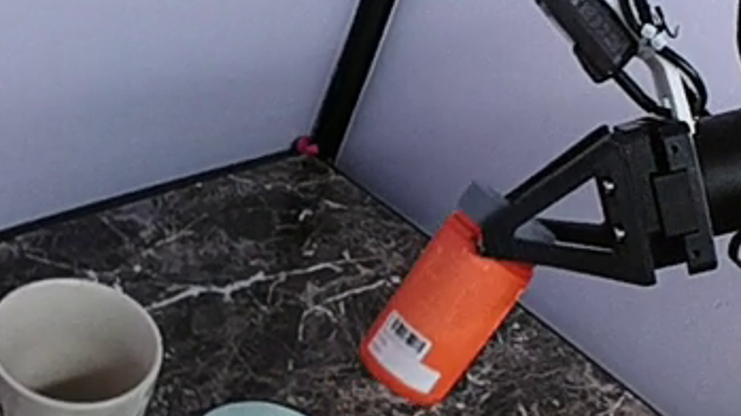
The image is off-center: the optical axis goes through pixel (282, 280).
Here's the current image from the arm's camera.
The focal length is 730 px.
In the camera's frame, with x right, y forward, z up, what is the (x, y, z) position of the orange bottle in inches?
(3.3, 13.5, -0.3)
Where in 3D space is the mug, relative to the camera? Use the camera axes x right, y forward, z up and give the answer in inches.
(-4.7, 15.9, -1.5)
